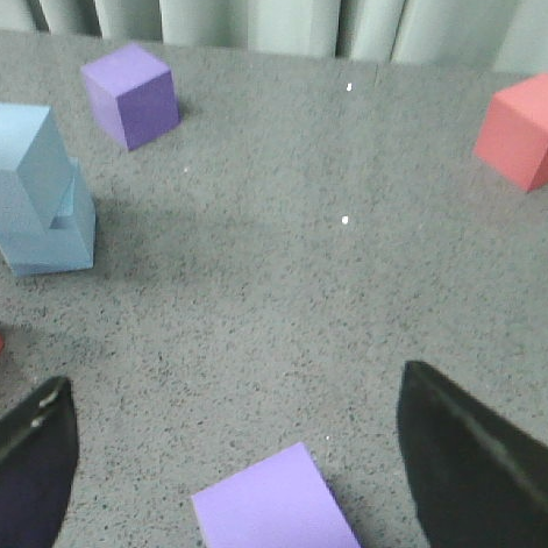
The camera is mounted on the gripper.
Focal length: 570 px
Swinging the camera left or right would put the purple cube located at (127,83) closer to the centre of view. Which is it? Left.
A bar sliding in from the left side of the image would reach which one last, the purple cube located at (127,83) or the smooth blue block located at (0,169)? The purple cube.
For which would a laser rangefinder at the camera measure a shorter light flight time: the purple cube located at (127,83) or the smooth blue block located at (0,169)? The smooth blue block.
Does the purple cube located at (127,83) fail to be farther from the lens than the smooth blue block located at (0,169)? No.
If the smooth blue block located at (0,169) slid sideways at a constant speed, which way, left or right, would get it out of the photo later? Right.
